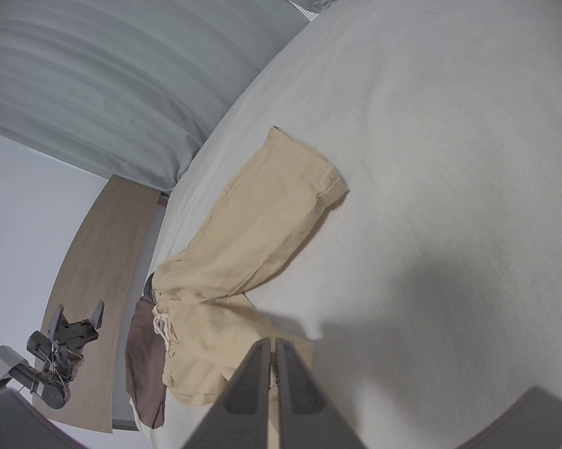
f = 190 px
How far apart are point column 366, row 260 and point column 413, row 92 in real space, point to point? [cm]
Approximately 16.5cm.
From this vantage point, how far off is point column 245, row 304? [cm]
Point column 245, row 304 sits about 20.7cm away.
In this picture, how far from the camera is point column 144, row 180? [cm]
The camera is 118.8cm from point column 144, row 180.
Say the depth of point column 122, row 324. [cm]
Around 67.7cm.
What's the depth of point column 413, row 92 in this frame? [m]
I'd estimate 0.140m.
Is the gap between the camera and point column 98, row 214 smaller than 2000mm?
yes
